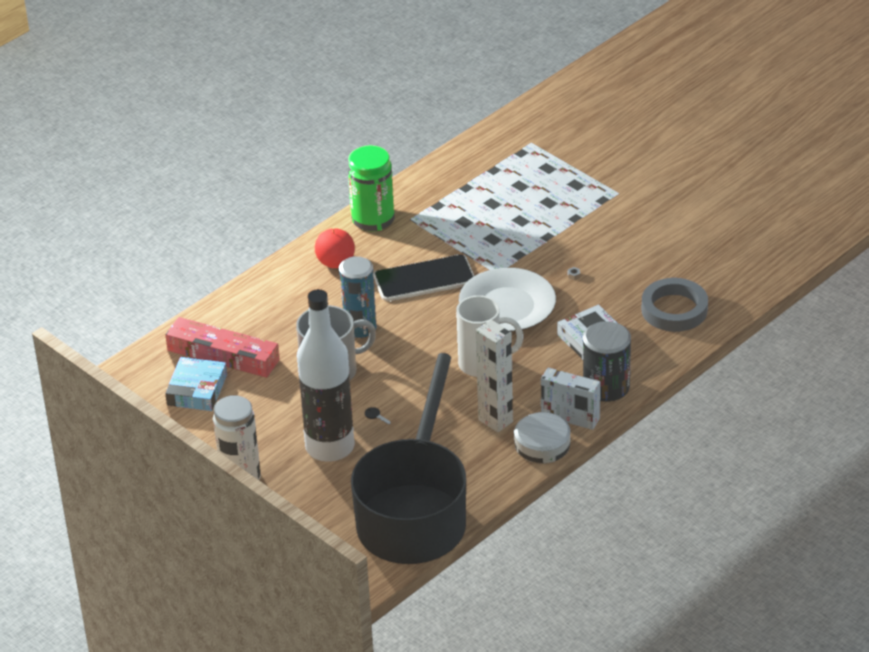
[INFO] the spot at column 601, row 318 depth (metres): 4.20
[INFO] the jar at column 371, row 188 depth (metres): 4.37
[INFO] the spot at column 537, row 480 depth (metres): 3.97
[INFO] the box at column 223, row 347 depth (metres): 4.17
